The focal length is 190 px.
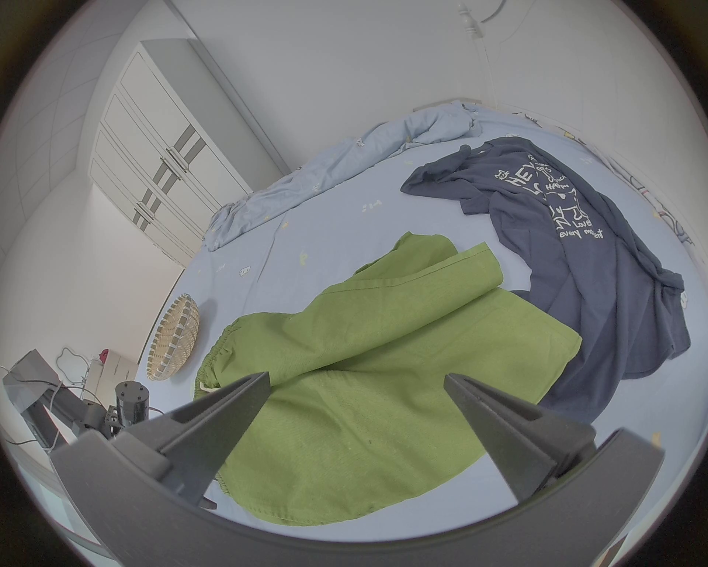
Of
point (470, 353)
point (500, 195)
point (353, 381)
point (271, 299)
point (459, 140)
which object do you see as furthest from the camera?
point (459, 140)

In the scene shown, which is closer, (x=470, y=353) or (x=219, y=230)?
(x=470, y=353)

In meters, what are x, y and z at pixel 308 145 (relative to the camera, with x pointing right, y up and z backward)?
(-0.369, 1.117, -1.338)

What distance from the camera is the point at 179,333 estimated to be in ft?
1.19

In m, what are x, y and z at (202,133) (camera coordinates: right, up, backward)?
(-0.934, 0.928, -0.794)

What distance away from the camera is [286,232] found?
1.805 feet

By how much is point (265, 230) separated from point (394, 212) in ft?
1.60

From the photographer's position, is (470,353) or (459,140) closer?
(470,353)

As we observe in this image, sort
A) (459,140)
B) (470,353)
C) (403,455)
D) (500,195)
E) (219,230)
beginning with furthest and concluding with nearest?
(219,230) > (459,140) > (500,195) > (470,353) > (403,455)

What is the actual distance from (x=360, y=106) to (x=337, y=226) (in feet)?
4.33

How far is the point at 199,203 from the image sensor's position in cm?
120.6

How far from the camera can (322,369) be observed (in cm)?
22.2

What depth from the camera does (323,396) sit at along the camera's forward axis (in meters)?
0.20

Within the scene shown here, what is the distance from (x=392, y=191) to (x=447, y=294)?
0.34m

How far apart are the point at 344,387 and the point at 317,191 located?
0.62m

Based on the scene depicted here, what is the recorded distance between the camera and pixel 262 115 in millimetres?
1113

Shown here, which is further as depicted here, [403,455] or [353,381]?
[353,381]

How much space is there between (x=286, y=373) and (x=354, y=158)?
65.6 centimetres

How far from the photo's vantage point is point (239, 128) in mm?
1060

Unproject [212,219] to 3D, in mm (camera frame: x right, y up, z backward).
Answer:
(-871, 389, -982)

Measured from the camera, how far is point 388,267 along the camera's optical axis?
0.26 meters

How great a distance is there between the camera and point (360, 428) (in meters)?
0.17

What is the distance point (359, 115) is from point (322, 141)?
357 millimetres
